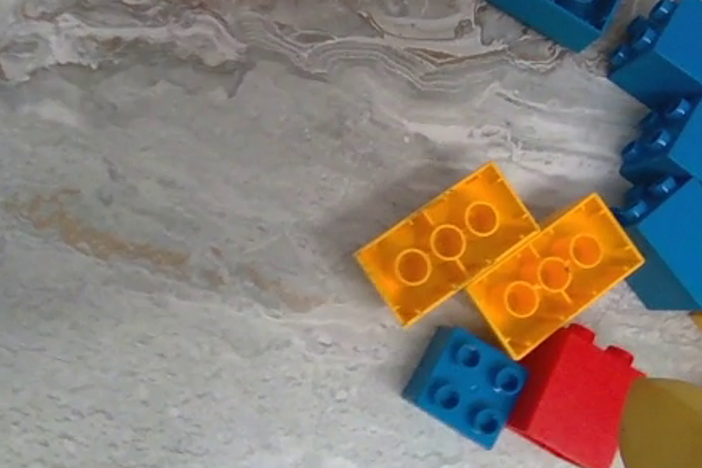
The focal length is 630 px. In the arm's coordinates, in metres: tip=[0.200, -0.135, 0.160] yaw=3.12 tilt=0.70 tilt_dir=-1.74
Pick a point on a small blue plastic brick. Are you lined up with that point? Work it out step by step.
Small blue plastic brick: pixel (466, 381)
Where the gripper would land, going straight down: (255, 371)
Error right in the image ≈ 0.074 m
Error up in the image ≈ -0.003 m
Image right, in the arm's axes = (cos(yaw), sin(yaw)) = (cos(3.12), sin(3.12)) = (-1.000, 0.022)
Image up, in the arm's axes = (-sin(yaw), cos(yaw)) = (-0.022, -1.000)
Move = error right × image right + error up × image up = 0.074 × (-1.000, 0.022) + (-0.003) × (-0.022, -1.000) = (-0.074, 0.005) m
Goal = tip + move = (0.200, -0.135) + (-0.074, 0.005) = (0.126, -0.130) m
Distance to move = √((-0.074)² + 0.005²) = 0.074 m
Lined up (within 0.02 m)? 0.074 ≥ 0.02, so no
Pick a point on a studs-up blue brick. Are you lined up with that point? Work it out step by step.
Studs-up blue brick: pixel (694, 139)
Where the gripper would land, going straight down: (255, 371)
Error right in the image ≈ 0.163 m
Error up in the image ≈ 0.084 m
Image right, in the arm's axes = (cos(yaw), sin(yaw)) = (cos(3.12), sin(3.12)) = (-1.000, 0.022)
Image up, in the arm's axes = (-sin(yaw), cos(yaw)) = (-0.022, -1.000)
Move = error right × image right + error up × image up = 0.163 × (-1.000, 0.022) + 0.084 × (-0.022, -1.000) = (-0.165, -0.080) m
Goal = tip + move = (0.200, -0.135) + (-0.165, -0.080) = (0.035, -0.215) m
Distance to move = √((-0.165)² + (-0.080)²) = 0.183 m
Lined up (within 0.02 m)? 0.183 ≥ 0.02, so no
